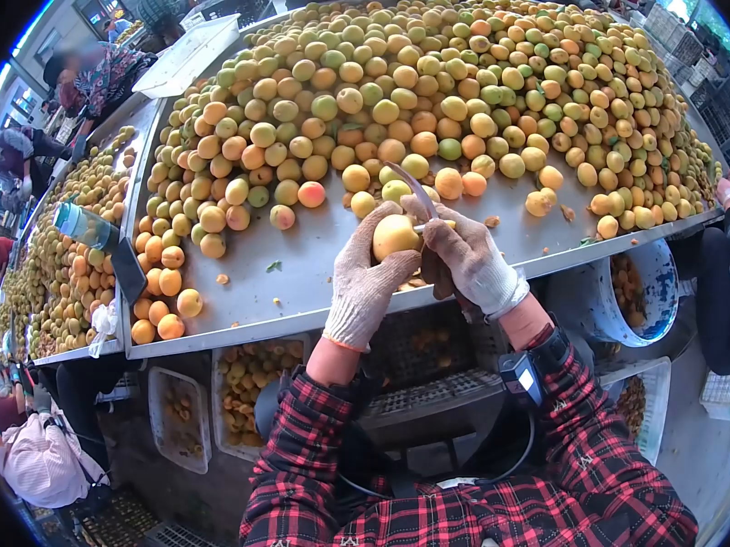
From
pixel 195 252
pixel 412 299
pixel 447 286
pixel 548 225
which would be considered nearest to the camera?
pixel 447 286

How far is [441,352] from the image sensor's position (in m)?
0.759

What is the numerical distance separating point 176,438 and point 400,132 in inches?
53.13

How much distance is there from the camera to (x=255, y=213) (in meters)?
0.511

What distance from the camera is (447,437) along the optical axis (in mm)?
698

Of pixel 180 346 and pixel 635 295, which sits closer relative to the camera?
pixel 180 346

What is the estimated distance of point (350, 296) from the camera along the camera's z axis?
0.907ft

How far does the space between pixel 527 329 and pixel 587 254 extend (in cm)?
22.6

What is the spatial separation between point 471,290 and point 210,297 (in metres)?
0.464

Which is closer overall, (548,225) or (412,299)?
(412,299)

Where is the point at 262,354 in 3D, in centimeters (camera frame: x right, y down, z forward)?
(-31.2, 24.3, 78.9)

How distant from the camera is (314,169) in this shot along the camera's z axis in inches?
18.48

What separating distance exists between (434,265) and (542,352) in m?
0.152

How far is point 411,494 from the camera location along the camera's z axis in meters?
0.306

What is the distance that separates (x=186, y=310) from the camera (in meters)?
0.439

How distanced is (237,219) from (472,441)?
818 mm

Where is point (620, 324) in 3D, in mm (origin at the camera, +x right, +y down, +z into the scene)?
(549, 107, 409)

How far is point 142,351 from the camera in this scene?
1.365 ft

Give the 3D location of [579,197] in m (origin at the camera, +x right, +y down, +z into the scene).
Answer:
(0.440, -0.162, 0.441)

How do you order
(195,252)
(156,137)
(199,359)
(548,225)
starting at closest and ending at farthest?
1. (548,225)
2. (195,252)
3. (156,137)
4. (199,359)

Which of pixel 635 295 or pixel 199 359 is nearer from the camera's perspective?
pixel 635 295

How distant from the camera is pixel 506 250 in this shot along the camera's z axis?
1.424ft

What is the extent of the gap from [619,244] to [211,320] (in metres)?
0.770
